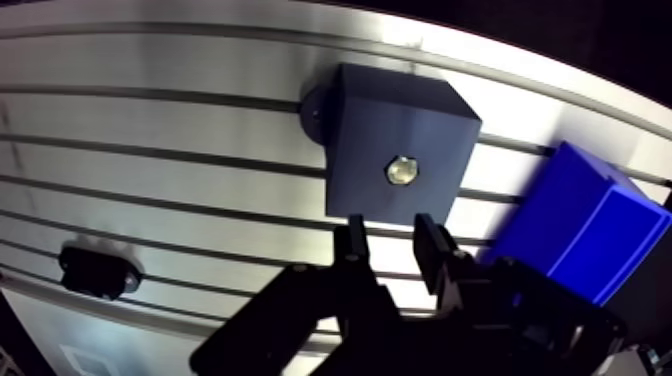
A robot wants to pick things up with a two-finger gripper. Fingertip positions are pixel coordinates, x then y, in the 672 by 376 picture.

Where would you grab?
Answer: [[323, 126], [472, 102]]

